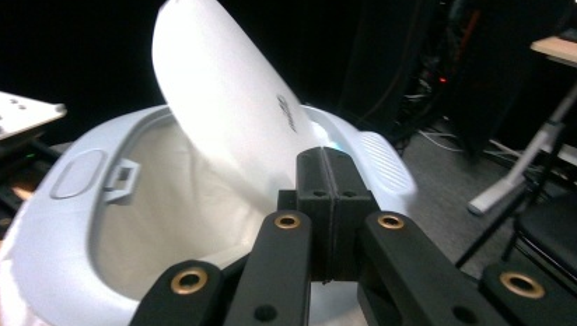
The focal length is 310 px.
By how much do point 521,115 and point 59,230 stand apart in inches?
75.42

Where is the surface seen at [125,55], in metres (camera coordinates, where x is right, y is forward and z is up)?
(-0.596, 1.108, 0.395)

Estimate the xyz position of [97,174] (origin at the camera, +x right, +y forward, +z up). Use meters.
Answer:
(-0.109, 0.173, -0.006)

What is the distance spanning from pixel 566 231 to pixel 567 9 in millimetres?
829

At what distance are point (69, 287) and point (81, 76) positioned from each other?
1206mm

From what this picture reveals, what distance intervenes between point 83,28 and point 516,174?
1916mm

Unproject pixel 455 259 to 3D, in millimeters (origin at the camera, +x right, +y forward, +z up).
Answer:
(646, 1165, -373)

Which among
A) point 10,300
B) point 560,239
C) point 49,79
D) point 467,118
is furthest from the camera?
point 467,118

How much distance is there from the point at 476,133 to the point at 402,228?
1672 millimetres

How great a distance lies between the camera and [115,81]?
45.33 inches

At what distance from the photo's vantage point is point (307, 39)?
1409 millimetres

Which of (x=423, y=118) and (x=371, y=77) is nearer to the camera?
(x=371, y=77)

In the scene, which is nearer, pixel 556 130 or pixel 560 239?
pixel 560 239

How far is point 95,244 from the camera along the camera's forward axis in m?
0.143

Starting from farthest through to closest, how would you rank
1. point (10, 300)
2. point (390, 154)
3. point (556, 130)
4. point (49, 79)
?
point (556, 130), point (49, 79), point (390, 154), point (10, 300)

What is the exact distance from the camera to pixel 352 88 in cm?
145.6

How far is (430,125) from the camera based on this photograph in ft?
6.320

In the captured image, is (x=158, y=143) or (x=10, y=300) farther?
(x=158, y=143)

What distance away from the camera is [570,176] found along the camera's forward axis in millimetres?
1542

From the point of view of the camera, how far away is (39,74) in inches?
39.67

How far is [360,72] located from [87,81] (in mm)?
1109

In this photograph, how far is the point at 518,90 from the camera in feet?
3.958

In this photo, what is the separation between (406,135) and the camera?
1.717 metres
